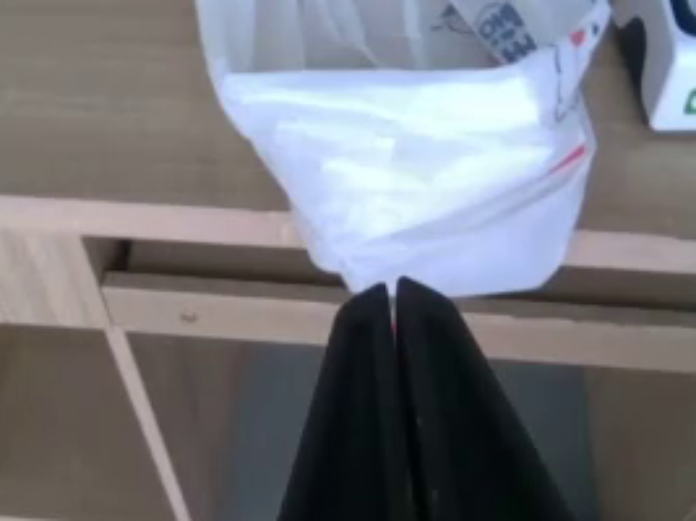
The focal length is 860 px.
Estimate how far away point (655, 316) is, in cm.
50.7
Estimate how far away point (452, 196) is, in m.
0.367
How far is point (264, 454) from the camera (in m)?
1.088
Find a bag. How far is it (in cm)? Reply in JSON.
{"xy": [402, 100], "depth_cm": 35.7}
